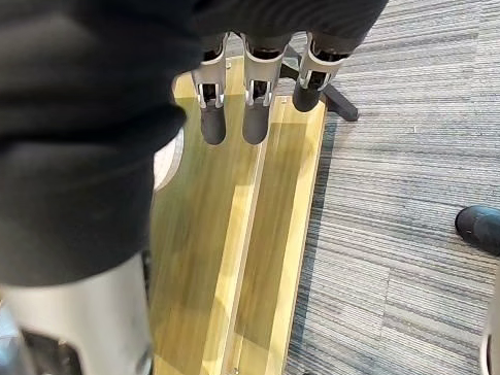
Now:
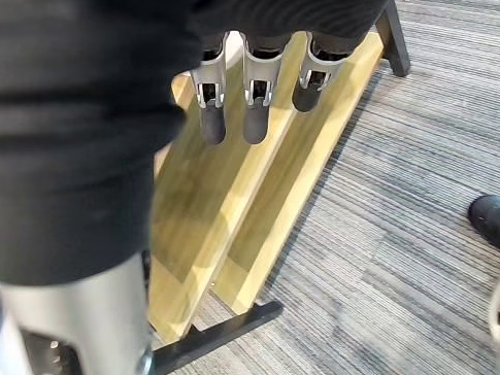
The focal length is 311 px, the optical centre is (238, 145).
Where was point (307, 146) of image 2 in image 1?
[289, 205]
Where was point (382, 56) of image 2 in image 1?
[328, 110]
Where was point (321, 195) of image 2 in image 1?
[318, 247]
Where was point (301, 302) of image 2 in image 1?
[333, 367]
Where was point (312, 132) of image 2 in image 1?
[290, 190]
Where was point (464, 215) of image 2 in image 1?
[453, 232]
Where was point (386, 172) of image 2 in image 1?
[369, 209]
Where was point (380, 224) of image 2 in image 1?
[382, 261]
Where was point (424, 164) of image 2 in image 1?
[400, 193]
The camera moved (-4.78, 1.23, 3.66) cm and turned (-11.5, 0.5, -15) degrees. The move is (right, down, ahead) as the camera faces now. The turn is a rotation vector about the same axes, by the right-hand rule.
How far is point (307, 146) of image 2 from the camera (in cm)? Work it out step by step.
Same point in image 1: (289, 205)
Lens distortion: small
With the camera's turn undone = (289, 205) rotated by (11.5, -0.5, 15) degrees = (276, 153)
Shift in x = 276 - 307 = -31 px
Pixels from centre = 276 - 238 = 38 px
Depth = (focal length * move right - pixels from centre * move ahead) / shift = (311 * (-4.78) - 38 * 3.66) / (-31) = (-1486.58 - 139.08) / (-31) = -1625.66 / (-31) = 52.4 cm
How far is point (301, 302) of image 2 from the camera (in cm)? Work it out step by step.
Same point in image 1: (333, 367)
Lens distortion: small
With the camera's turn undone = (333, 367) rotated by (11.5, -0.5, 15) degrees = (273, 298)
Shift in x = 273 - 301 = -28 px
Pixels from centre = 273 - 238 = 35 px
Depth = (focal length * move right - pixels from centre * move ahead) / shift = (311 * (-4.78) - 35 * 3.66) / (-28) = (-1486.58 - 128.1) / (-28) = -1614.68 / (-28) = 57.7 cm
